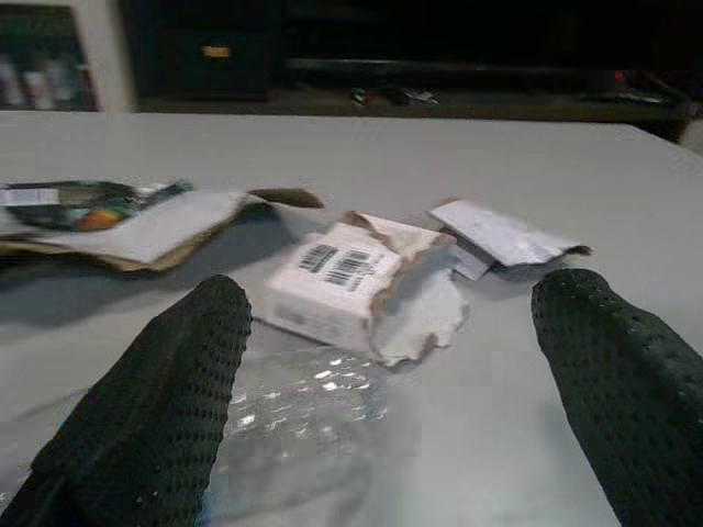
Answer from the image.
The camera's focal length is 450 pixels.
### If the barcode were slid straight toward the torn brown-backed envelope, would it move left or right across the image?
left

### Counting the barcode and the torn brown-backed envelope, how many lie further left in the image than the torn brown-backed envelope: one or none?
none

